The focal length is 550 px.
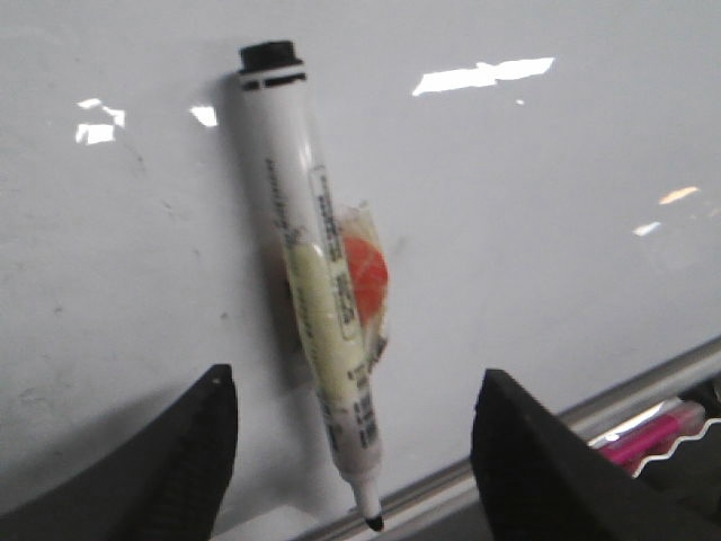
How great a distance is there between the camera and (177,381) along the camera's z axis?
0.499ft

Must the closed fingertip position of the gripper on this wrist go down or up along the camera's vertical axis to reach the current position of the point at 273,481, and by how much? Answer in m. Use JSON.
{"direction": "down", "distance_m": 0.041}

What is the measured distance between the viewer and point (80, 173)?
12.7 centimetres

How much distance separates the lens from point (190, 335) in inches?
5.92

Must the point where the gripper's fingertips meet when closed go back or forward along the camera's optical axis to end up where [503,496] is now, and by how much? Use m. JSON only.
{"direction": "back", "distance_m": 0.020}

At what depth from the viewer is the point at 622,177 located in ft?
0.733

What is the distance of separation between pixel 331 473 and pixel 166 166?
0.116 m

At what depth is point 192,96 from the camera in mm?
135

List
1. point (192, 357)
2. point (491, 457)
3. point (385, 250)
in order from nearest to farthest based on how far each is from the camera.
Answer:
point (491, 457) < point (192, 357) < point (385, 250)

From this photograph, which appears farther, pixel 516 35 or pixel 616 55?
pixel 616 55

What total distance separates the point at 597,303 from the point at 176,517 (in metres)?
0.205

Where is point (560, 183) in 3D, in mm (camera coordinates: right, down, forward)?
(74, -24, 206)

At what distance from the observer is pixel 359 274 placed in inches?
5.99

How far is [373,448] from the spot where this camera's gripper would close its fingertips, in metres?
0.049

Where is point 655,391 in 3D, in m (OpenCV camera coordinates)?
(0.139, 0.068, 0.266)

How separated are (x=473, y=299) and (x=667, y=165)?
4.30 inches

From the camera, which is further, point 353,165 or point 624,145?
point 624,145

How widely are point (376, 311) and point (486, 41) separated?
0.297ft

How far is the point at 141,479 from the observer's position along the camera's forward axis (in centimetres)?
7.3

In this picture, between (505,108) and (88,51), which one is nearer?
(88,51)

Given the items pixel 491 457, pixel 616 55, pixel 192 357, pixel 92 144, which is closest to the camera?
pixel 491 457

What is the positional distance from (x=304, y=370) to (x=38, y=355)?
72 mm

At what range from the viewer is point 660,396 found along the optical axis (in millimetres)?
267

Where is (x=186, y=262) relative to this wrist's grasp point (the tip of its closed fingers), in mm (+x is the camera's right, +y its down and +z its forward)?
(-45, -29, 28)

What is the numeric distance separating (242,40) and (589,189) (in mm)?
144

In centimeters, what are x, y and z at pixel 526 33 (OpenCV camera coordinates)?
(5.3, -6.9, 18.1)

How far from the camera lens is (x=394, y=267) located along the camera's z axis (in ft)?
0.585
